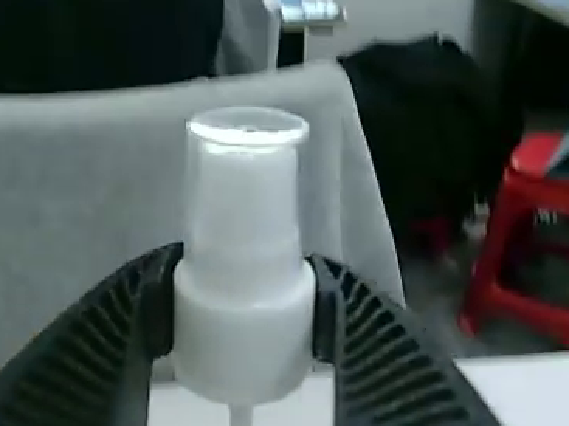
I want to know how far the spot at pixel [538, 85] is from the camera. about 2.23 metres
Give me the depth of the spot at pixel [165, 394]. about 0.49 metres
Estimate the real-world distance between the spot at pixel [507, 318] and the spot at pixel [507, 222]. about 0.26 metres
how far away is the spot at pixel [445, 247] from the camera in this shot about 2.00 metres
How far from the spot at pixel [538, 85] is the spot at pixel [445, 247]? about 0.65 metres
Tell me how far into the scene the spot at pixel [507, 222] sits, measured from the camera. about 1.63 metres
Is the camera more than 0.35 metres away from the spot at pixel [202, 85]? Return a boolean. true
